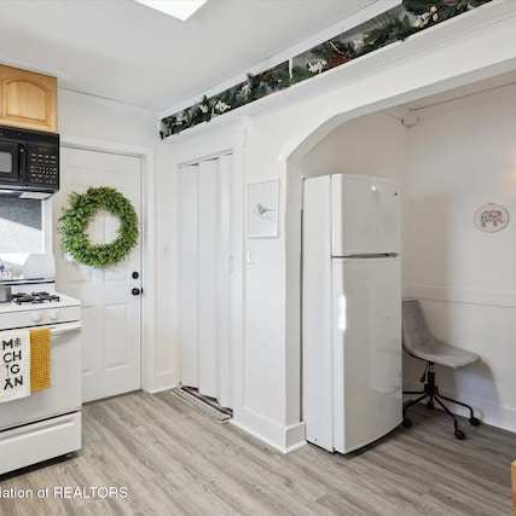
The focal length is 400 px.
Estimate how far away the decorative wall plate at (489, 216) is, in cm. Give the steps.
Opposite edges: (474, 217), (509, 217)
True span ≈ 27.2 cm
Apparent span = 509 − 474 = 35 px
Distance from the camera = focal length × true span ÷ apparent span = 400 × 27.2 ÷ 35 = 310.9 cm
